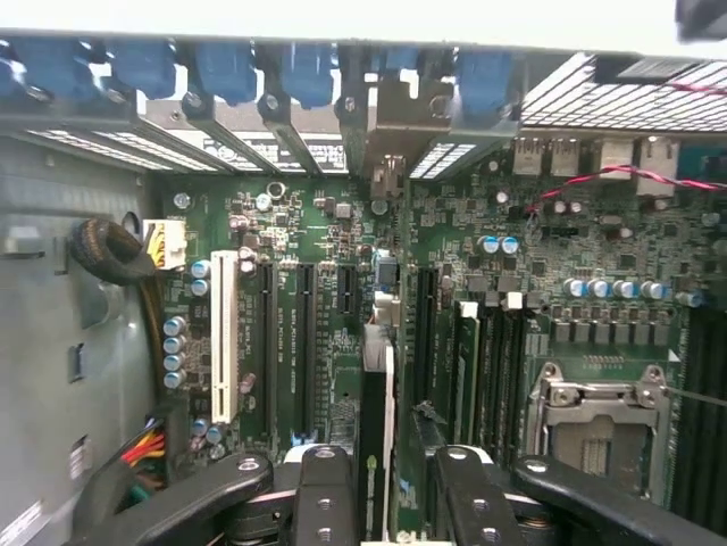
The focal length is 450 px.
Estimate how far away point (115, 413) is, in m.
0.203
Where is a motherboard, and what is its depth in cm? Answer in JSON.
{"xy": [531, 306], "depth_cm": 21.2}
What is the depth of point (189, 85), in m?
0.114
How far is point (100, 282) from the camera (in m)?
0.183
